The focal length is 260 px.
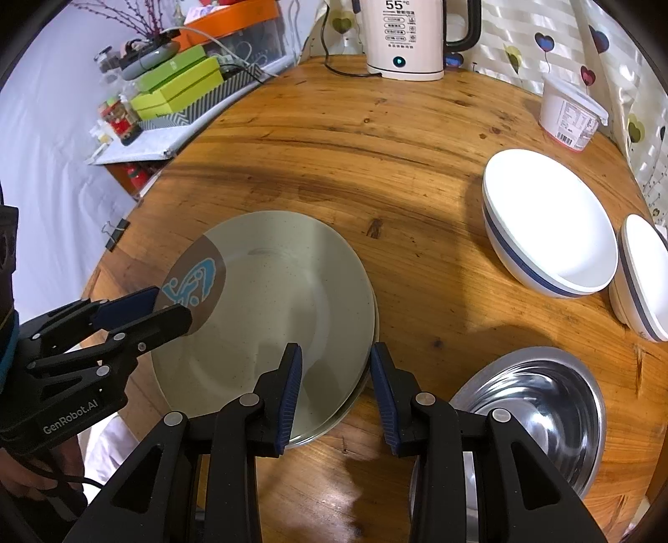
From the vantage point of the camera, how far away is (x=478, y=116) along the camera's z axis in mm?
252

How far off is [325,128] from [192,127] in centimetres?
31.0

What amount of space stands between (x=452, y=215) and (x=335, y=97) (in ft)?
0.877

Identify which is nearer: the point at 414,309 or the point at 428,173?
the point at 414,309

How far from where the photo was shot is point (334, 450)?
0.131m

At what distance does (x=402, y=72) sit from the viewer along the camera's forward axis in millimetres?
307

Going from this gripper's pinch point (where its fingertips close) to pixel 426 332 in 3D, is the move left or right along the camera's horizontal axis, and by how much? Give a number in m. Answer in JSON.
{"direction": "right", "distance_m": 0.058}

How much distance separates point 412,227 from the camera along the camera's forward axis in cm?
18.9

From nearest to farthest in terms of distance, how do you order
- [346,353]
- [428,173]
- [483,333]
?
1. [346,353]
2. [483,333]
3. [428,173]

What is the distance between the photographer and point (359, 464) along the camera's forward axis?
0.125 metres

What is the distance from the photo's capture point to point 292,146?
0.851 ft

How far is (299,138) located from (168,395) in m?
0.285

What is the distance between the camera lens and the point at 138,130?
0.454 meters

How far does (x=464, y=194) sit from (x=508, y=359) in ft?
0.497

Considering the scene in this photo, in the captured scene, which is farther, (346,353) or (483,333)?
(483,333)

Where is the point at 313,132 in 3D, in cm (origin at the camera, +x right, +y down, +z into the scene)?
(-2.3, -17.9, 26.7)

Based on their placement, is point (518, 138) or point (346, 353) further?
point (518, 138)

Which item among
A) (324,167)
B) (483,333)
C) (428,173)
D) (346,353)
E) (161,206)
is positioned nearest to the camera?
(346,353)

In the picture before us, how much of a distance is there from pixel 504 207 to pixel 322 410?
0.145 meters

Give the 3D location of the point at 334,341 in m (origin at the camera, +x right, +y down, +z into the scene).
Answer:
(0.000, 0.030, 0.131)

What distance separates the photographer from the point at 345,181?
8.67 inches

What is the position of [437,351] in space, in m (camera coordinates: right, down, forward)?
(0.065, 0.043, 0.148)

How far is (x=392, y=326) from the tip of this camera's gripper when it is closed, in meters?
0.048

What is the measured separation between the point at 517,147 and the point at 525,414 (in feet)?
0.943

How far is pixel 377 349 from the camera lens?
11.3cm

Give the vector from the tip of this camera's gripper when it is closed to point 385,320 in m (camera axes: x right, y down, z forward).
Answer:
(0.032, -0.013, 0.033)

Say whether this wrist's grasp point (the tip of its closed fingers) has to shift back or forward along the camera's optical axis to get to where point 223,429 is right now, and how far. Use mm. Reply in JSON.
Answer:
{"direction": "back", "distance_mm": 68}
